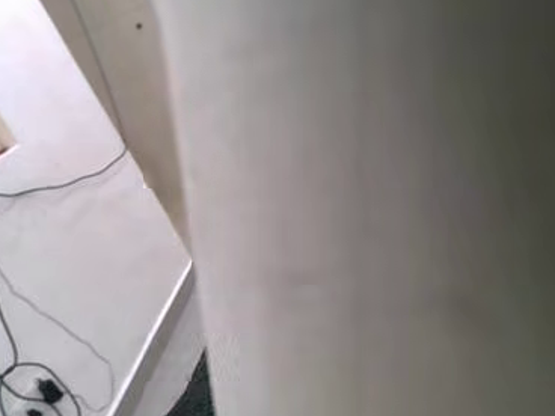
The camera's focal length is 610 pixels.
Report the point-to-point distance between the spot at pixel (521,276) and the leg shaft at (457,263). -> 5 millimeters
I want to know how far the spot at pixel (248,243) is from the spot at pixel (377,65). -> 19 millimeters
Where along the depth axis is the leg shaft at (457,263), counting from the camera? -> 45 millimeters
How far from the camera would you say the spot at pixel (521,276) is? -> 44 millimeters
